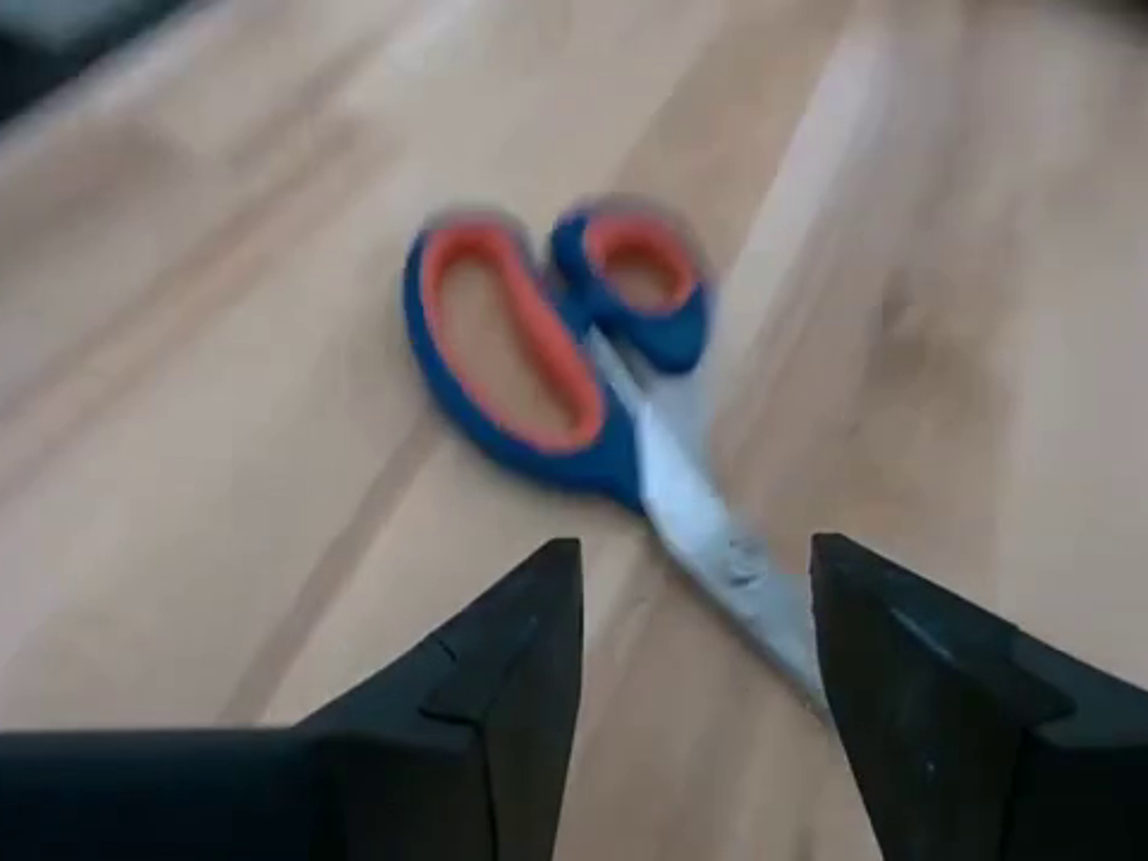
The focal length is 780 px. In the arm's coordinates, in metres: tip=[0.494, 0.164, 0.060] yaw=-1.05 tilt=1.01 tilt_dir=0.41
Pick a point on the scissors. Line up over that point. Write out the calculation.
Scissors: at (623, 458)
Where the gripper would land: (621, 689)
Error right in the picture ≈ -0.001 m
Error up in the picture ≈ 0.048 m
Picture right, in the arm's axes = (cos(yaw), sin(yaw)) = (cos(-1.05), sin(-1.05)) = (0.498, -0.867)
Picture up, in the arm's axes = (-sin(yaw), cos(yaw)) = (0.867, 0.498)
Move = error right × picture right + error up × picture up = -0.001 × (0.498, -0.867) + 0.048 × (0.867, 0.498) = (0.041, 0.025) m
Goal = tip + move = (0.494, 0.164) + (0.041, 0.025) = (0.535, 0.189) m
Length of the move = √(0.041² + 0.025²) = 0.048 m
Lined up to begin with (within 0.02 m)? 0.048 ≥ 0.02, so no
